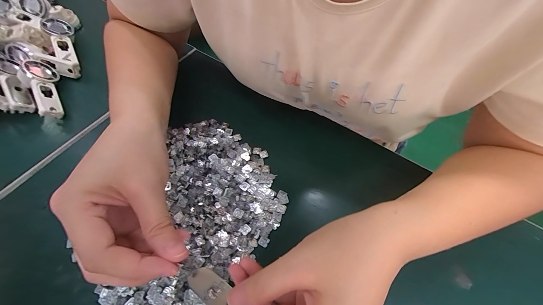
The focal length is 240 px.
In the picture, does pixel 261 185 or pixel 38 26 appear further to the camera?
pixel 38 26

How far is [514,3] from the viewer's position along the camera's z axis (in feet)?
0.49

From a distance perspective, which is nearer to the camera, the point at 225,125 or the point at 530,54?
the point at 530,54

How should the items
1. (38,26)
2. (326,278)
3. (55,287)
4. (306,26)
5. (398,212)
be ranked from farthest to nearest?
(38,26) > (55,287) > (306,26) > (398,212) > (326,278)

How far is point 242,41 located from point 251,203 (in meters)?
0.17

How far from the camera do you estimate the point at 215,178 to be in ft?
0.91

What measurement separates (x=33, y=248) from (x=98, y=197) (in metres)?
0.20

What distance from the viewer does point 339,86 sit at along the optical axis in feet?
0.77

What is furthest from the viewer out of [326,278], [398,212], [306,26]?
[306,26]

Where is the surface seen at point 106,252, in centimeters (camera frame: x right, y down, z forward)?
(-9.2, 5.6, 13.2)

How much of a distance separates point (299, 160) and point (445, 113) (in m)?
0.18

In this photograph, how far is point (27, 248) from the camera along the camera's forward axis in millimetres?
251

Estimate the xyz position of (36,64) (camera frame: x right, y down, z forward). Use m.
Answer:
(-0.323, -0.121, 0.325)

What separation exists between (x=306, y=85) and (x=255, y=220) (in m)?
0.16

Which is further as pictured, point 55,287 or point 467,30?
point 55,287

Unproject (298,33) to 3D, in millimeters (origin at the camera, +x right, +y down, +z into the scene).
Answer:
(25, -108, 214)

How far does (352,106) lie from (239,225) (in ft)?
0.56

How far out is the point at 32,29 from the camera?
13.57 inches

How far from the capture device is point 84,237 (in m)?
0.13

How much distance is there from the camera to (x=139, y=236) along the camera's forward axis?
179 mm

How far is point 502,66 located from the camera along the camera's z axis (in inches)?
6.97

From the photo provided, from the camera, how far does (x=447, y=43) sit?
0.573 ft

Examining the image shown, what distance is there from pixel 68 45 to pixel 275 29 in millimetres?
346
